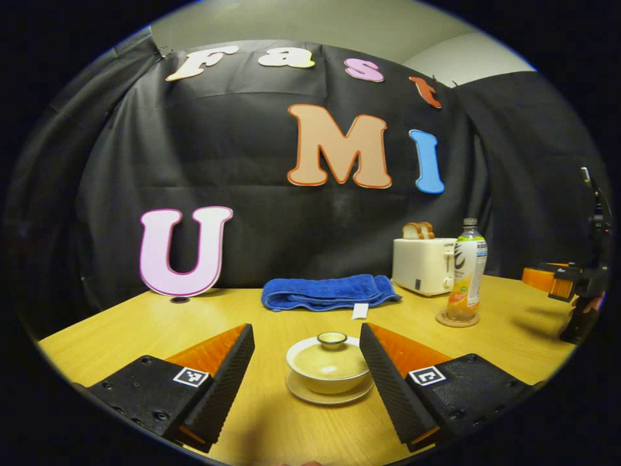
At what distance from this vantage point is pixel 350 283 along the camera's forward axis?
57.5cm

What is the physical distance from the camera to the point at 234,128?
1.870ft

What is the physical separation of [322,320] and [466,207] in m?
0.918

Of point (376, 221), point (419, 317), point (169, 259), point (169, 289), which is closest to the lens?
point (419, 317)

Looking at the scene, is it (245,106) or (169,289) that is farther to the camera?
(245,106)

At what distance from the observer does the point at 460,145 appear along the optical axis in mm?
775

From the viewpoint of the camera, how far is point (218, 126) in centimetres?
56.1

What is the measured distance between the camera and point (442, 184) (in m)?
0.759

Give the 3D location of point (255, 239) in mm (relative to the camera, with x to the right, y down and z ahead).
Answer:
(-166, 21, 612)

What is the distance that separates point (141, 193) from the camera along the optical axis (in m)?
0.513

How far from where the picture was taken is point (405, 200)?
2.333 feet

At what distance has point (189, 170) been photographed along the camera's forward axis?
22.15 inches

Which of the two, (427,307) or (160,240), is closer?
(427,307)

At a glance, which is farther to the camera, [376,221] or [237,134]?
[376,221]

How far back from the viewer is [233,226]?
598 mm

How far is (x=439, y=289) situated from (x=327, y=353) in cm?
44.6

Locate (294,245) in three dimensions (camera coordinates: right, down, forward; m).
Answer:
(-0.051, 0.044, 0.636)

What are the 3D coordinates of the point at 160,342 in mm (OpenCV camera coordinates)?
(-248, 204, 231)

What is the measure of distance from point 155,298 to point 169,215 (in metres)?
0.290

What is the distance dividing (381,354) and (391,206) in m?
0.680

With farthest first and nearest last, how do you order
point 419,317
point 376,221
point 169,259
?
point 376,221 > point 169,259 > point 419,317

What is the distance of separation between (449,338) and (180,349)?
0.422 meters

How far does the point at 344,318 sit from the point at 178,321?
1.136ft
